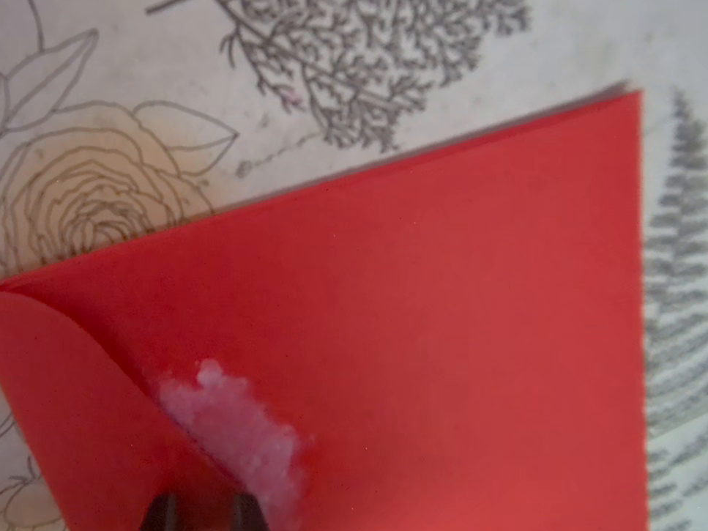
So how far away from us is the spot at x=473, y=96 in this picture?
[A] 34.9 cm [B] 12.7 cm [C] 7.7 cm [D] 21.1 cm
C
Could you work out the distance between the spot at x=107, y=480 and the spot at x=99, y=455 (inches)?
0.2 in
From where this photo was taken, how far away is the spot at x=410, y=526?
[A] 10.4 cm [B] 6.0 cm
A
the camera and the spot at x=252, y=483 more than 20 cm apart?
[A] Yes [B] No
B
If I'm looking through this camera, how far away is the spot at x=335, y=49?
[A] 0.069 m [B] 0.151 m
A
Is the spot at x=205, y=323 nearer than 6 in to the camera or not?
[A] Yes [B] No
A
